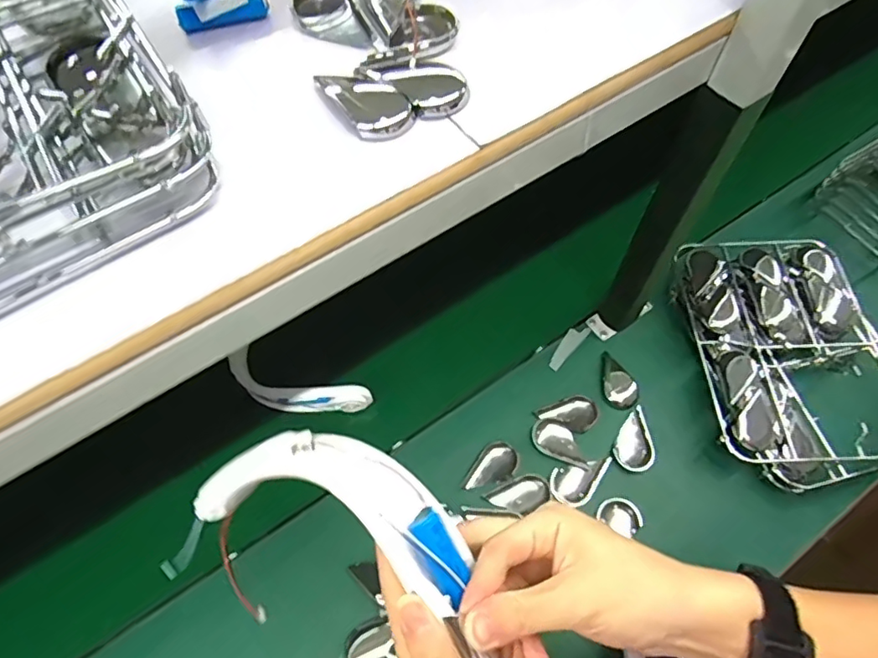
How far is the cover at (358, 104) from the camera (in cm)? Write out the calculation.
Edges: (324, 75), (388, 139)
True size ≈ 6.3 cm
Size in pixels = √((388 − 324)² + (139 − 75)²) = 91 px
Focal length ≈ 550 px
Depth = focal length × true size ÷ size in pixels = 550 × 6.3 ÷ 91 = 38.1 cm
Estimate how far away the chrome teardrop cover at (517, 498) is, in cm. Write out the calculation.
Edges: (495, 507), (545, 481)
True size ≈ 7.0 cm
Size in pixels = √((545 − 495)² + (507 − 481)²) = 56 px
Depth = focal length × true size ÷ size in pixels = 550 × 7.0 ÷ 56 = 68.8 cm
